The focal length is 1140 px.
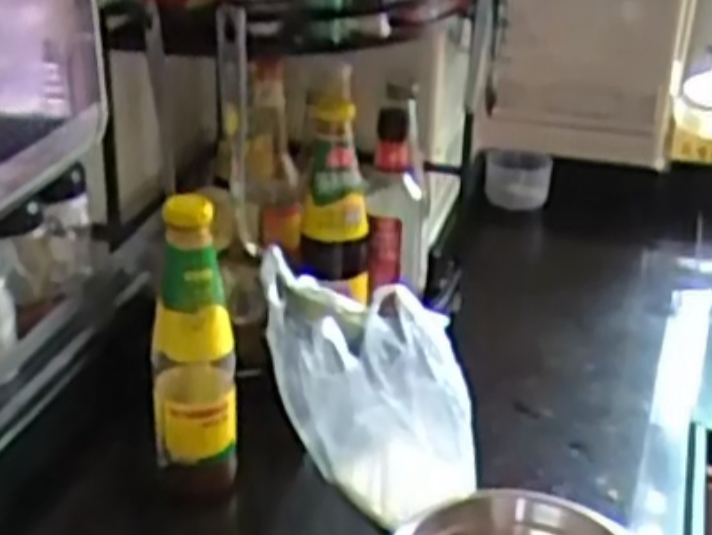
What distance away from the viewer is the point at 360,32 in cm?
107.1

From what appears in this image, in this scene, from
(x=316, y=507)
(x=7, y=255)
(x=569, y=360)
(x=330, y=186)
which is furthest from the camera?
(x=569, y=360)

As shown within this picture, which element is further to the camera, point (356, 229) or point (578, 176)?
point (578, 176)

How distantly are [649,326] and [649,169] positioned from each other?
17.72 inches

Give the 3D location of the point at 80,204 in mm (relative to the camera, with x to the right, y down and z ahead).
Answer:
(-232, -53, 946)

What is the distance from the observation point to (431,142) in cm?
141.0

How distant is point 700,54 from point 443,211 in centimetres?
66.2

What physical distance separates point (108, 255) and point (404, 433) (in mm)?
312

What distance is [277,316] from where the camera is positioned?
1045mm

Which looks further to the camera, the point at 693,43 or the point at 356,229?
the point at 693,43

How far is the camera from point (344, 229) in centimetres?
114.9

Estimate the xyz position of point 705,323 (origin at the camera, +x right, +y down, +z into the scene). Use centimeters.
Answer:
(53.4, 8.5, 176.8)

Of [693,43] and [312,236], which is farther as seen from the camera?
[693,43]

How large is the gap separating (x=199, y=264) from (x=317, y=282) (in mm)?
133

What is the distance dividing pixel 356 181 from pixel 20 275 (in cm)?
38.6

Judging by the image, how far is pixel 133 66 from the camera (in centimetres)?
104.1

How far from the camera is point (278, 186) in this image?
50.27 inches

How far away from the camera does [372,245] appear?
3.917 feet

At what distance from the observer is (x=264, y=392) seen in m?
1.104

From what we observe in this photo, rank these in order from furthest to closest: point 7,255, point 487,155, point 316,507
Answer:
1. point 487,155
2. point 316,507
3. point 7,255

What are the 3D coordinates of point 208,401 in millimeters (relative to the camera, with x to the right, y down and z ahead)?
(-127, 115, 973)

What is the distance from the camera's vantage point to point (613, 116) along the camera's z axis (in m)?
1.746

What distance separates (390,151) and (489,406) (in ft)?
0.944
